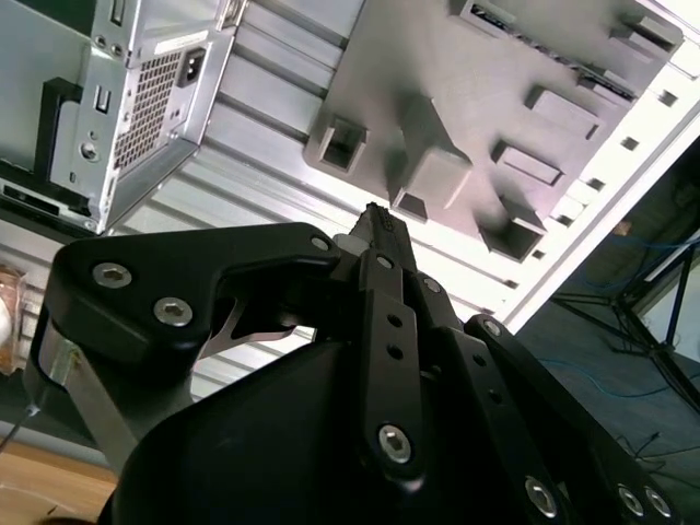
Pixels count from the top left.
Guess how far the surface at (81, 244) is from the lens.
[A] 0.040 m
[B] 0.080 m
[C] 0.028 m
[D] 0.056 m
[B] 0.080 m
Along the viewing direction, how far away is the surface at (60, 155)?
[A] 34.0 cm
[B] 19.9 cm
[B] 19.9 cm
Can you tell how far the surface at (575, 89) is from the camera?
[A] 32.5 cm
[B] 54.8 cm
[A] 32.5 cm
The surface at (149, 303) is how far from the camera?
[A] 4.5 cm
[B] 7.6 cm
[B] 7.6 cm
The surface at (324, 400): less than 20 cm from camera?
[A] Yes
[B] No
[A] Yes
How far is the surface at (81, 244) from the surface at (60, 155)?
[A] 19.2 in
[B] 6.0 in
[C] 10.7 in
[B] 6.0 in
